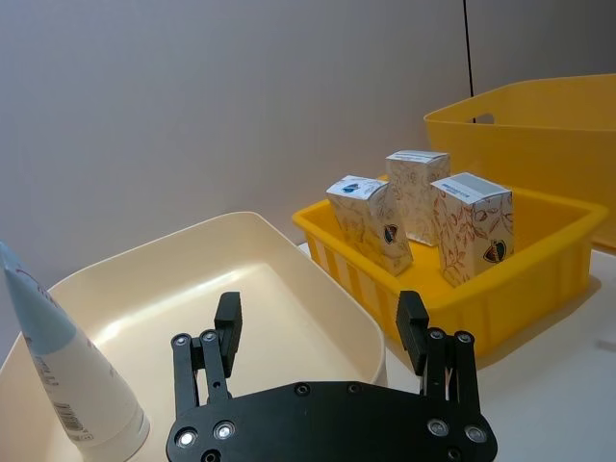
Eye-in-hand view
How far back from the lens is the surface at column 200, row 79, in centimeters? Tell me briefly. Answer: The surface at column 200, row 79 lies at roughly 42.0cm from the camera.
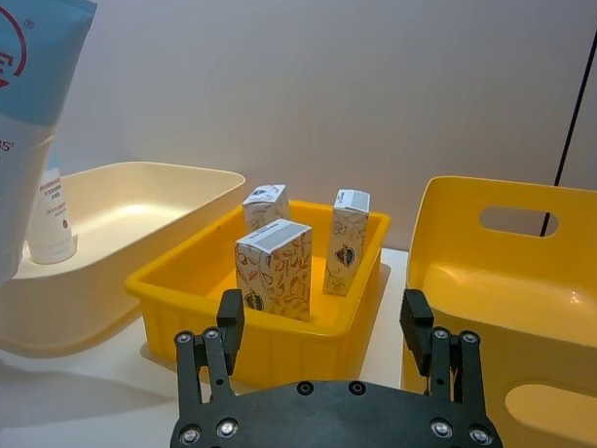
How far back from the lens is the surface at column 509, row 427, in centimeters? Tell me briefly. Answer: The surface at column 509, row 427 lies at roughly 20.2cm from the camera.
